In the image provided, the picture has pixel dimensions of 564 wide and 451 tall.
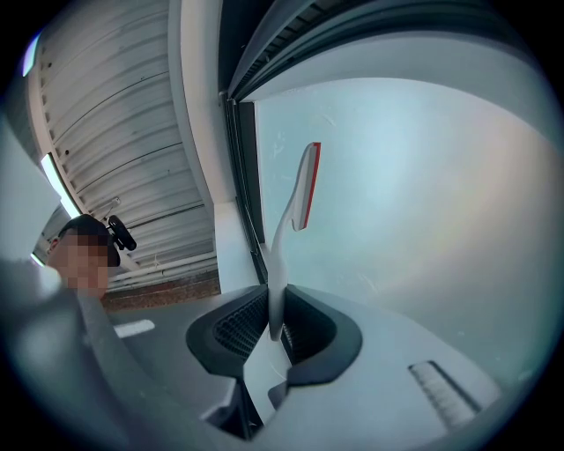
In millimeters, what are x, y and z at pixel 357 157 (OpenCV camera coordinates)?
(77, -64, 111)

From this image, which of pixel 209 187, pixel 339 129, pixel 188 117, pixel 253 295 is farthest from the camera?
pixel 209 187

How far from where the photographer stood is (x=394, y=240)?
97 millimetres

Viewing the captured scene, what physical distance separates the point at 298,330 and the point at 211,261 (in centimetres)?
193.3

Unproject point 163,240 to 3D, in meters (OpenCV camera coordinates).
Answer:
(-1.653, 0.257, 1.529)

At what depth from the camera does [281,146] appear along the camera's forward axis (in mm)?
269

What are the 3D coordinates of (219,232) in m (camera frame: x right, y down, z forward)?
(-0.475, 0.088, 1.007)

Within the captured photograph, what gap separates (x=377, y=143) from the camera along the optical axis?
0.086m

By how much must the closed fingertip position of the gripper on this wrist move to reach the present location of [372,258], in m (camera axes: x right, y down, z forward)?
(0.112, -0.012, 0.021)

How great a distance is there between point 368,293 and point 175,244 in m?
2.262

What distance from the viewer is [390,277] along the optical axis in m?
0.105

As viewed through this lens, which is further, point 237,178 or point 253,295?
point 237,178

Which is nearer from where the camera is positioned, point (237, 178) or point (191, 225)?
point (237, 178)

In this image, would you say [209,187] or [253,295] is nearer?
[253,295]

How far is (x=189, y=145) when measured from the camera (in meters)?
0.870

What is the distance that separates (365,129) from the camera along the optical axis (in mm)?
91

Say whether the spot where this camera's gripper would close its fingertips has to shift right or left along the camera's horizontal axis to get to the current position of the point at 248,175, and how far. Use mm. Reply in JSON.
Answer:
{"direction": "left", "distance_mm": 116}

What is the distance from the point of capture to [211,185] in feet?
3.740

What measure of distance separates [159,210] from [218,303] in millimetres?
1875

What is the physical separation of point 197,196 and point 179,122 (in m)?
0.837

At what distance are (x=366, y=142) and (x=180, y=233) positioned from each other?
6.909ft

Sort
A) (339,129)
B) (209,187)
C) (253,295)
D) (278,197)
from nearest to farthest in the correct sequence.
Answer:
(253,295) → (339,129) → (278,197) → (209,187)

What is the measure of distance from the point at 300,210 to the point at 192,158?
4.095 ft

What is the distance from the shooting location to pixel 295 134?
0.659 feet

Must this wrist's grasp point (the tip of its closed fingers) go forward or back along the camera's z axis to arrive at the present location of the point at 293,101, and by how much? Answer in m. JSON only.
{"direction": "forward", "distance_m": 0.064}

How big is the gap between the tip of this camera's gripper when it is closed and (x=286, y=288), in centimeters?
1.7

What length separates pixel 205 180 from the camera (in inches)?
42.78
